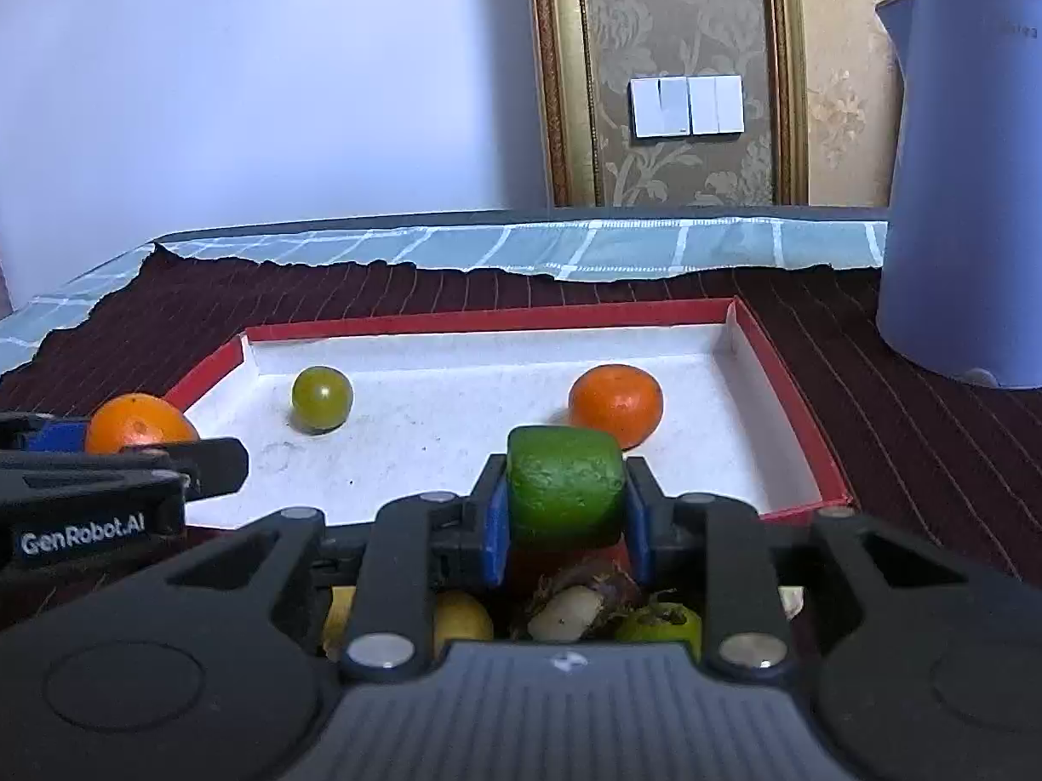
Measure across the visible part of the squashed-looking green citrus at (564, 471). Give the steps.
Physical size ≈ 2.7 cm
Edge pixels: (561, 425), (571, 550)
Size in the image = √((571 − 561)² + (550 − 425)²) = 125 px
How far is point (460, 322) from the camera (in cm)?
37.0
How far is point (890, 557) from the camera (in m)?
0.075
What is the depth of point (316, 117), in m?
0.970
